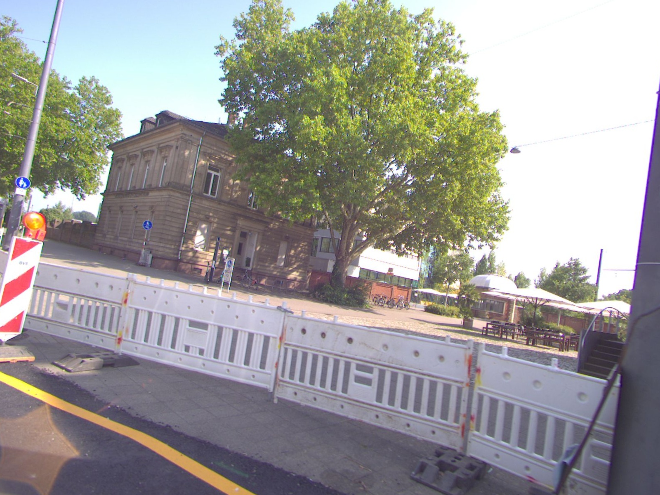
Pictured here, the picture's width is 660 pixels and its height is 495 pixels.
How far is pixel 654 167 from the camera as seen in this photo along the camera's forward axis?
2426 millimetres

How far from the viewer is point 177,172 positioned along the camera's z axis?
28410mm

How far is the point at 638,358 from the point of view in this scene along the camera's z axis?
9358 millimetres

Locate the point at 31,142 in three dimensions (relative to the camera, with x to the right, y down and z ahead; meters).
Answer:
(-24.23, -8.19, 34.93)

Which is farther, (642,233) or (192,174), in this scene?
(192,174)

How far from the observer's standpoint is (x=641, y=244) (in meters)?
2.44

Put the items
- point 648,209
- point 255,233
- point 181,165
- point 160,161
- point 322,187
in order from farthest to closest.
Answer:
point 255,233 → point 160,161 → point 181,165 → point 322,187 → point 648,209

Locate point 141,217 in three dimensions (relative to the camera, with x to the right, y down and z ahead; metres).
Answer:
(-14.07, -2.16, 31.41)

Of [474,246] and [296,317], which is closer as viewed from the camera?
[296,317]

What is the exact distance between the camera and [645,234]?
7.92ft

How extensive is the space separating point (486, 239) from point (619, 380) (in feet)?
61.7

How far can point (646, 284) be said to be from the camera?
2.31 metres

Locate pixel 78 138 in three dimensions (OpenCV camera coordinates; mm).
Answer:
(-22636, -9389, 38371)

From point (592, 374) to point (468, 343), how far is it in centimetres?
452

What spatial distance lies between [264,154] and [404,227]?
47.7ft

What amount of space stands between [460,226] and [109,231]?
29424 millimetres

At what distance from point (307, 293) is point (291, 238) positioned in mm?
7443

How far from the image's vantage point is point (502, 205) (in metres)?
26.9

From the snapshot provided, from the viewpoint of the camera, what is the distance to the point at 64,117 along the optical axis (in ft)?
130

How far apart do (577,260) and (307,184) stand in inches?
1303

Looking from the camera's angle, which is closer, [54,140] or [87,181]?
[54,140]

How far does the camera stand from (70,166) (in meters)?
43.0

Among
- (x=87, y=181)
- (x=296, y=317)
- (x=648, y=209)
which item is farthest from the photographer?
(x=87, y=181)
